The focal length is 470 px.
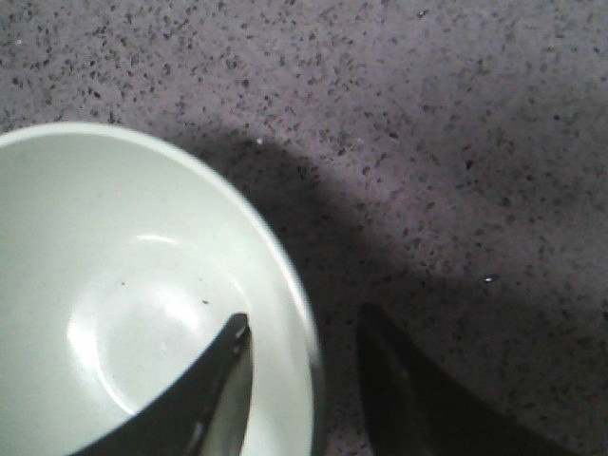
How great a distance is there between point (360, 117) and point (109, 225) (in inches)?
3.62

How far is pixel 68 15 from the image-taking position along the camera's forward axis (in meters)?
0.186

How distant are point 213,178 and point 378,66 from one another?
0.081 m

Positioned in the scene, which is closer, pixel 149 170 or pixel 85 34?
pixel 149 170

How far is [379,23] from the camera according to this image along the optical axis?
6.36 inches

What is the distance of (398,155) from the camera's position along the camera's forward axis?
0.516ft

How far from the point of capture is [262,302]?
0.149 meters

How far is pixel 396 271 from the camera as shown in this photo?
0.509 ft

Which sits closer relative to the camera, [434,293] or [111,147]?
[111,147]

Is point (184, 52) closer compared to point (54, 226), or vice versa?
point (54, 226)

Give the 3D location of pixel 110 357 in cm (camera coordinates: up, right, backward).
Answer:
(-5.0, -6.8, -16.9)

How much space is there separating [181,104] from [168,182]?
0.051 m

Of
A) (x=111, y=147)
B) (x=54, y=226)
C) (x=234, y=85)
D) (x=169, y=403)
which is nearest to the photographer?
(x=169, y=403)

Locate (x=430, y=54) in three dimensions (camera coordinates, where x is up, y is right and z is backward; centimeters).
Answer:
(5.4, 4.3, -15.7)

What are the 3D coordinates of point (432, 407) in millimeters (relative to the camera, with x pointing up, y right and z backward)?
(-29, 20, -71)

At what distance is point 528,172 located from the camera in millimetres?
149

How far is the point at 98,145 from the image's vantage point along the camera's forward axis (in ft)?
0.395

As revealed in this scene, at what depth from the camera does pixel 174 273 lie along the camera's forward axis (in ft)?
0.543

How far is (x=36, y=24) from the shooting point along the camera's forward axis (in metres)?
0.188

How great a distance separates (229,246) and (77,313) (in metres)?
0.065

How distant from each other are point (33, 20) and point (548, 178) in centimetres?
20.0

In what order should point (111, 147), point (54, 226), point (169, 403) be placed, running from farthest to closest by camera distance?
point (54, 226) > point (111, 147) > point (169, 403)

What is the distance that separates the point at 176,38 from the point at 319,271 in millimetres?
102
